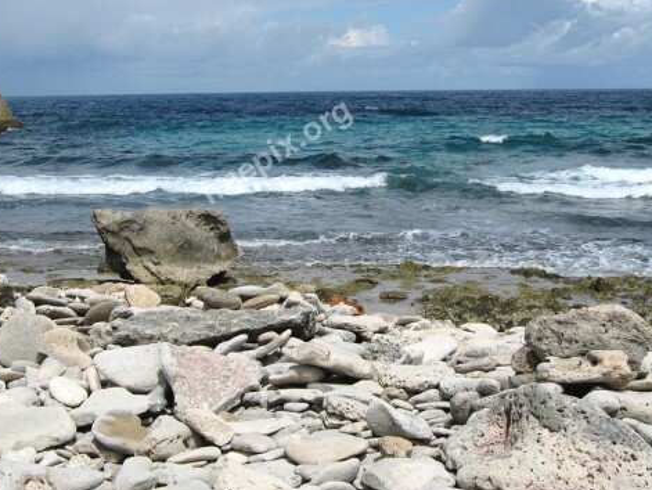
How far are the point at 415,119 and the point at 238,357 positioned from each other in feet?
151

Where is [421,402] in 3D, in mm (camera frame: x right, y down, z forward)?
(638, 1049, 6440)

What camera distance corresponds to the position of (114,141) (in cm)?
4034

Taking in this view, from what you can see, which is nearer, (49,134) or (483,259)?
(483,259)

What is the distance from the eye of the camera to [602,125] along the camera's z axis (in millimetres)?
47257

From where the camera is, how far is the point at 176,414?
608 centimetres

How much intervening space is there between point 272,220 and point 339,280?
565 cm

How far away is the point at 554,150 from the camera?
33735 millimetres

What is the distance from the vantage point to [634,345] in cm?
669

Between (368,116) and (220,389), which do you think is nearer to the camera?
(220,389)

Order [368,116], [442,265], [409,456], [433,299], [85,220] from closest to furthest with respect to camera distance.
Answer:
[409,456]
[433,299]
[442,265]
[85,220]
[368,116]

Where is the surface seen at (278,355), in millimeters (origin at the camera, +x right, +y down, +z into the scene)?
(-368, 856, 7468)

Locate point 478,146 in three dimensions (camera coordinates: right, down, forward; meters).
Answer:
(5.52, -3.60, 34.56)

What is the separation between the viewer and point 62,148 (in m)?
36.0

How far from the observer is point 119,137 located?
4279cm

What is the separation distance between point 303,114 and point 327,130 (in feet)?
66.4

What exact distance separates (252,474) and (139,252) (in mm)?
8578

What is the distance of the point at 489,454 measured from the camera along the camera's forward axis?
532 centimetres

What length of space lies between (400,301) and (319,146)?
22715 millimetres

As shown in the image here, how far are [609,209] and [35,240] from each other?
11590mm

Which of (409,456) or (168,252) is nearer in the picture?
(409,456)

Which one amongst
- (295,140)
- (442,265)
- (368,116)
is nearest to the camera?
(442,265)

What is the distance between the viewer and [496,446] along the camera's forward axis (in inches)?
216
